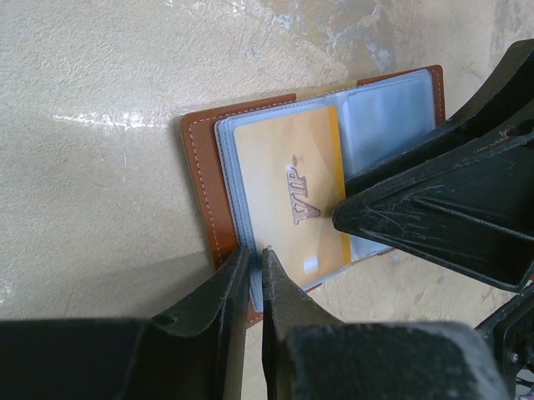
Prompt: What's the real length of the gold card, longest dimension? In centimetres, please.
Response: Around 8.4 cm long.

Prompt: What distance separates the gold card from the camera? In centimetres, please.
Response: That's 15.1 cm.

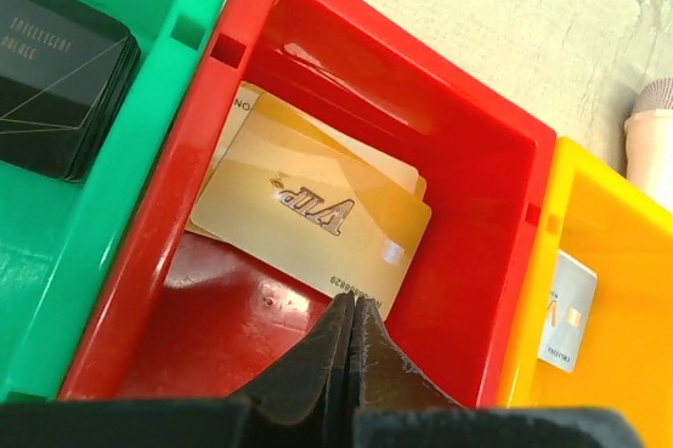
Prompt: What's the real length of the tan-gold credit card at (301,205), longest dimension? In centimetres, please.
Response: Around 8.4 cm long.

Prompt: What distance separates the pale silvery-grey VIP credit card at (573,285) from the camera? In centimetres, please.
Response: That's 24.9 cm.

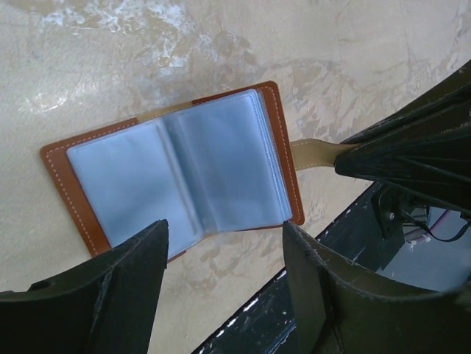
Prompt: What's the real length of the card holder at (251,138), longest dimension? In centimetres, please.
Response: Around 13.9 cm long.

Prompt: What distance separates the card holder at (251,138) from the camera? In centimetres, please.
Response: That's 18.1 cm.

